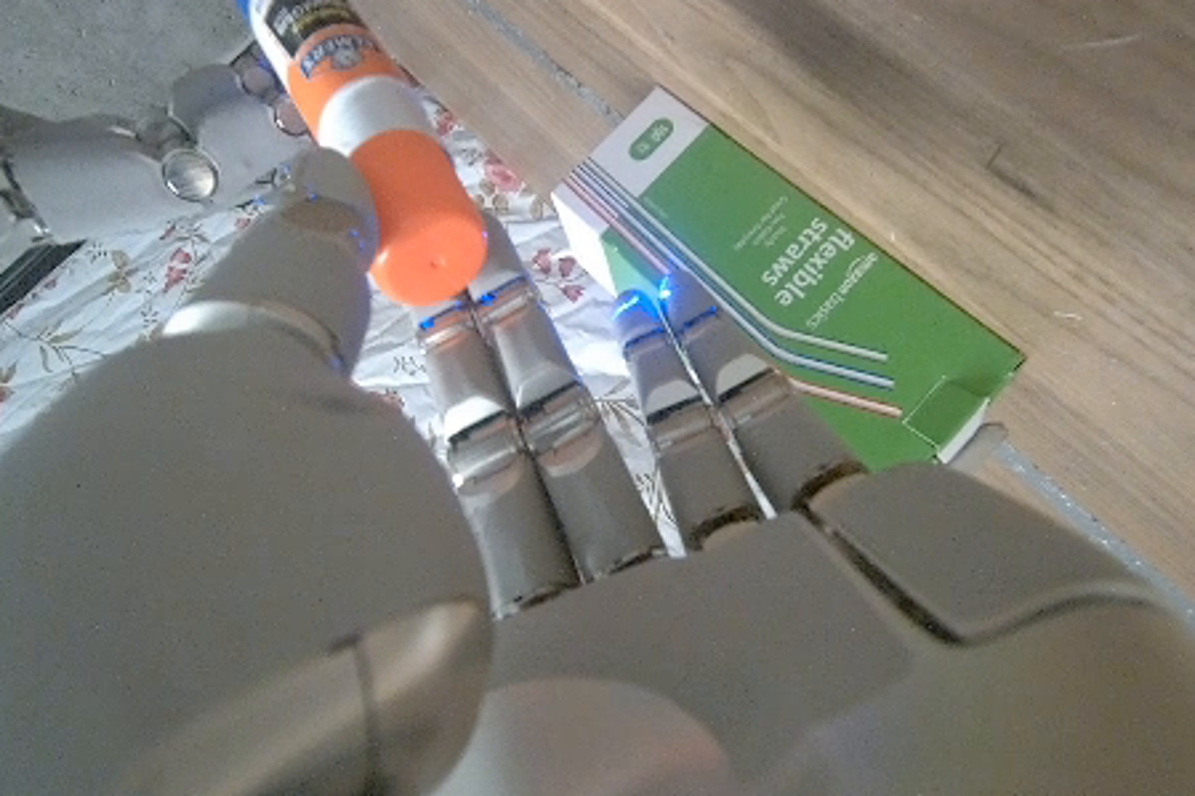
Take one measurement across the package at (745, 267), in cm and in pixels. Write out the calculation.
True size ≈ 19.5 cm
Opposite edges: (592, 155), (973, 433)
Size in the image = √((973 - 592)² + (433 - 155)²) = 472 px
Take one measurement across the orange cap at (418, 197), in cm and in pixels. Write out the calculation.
True size ≈ 3.7 cm
Opposite edges: (407, 130), (435, 301)
Size in the image = √((435 - 407)² + (301 - 130)²) = 173 px
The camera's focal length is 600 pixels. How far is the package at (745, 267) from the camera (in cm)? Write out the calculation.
Depth = focal length × true size / size in the image = 600 × 19.5 / 472 = 24.8 cm
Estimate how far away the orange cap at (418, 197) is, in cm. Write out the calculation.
Depth = focal length × true size / size in the image = 600 × 3.7 / 173 = 12.8 cm
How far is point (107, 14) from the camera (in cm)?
69.3
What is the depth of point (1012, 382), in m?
0.240
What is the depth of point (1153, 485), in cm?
22.0
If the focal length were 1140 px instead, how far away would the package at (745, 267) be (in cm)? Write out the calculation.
Depth = focal length × true size / size in the image = 1140 × 19.5 / 472 = 47.1 cm
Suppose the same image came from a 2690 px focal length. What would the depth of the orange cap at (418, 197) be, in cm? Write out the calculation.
Depth = focal length × true size / size in the image = 2690 × 3.7 / 173 = 57.5 cm
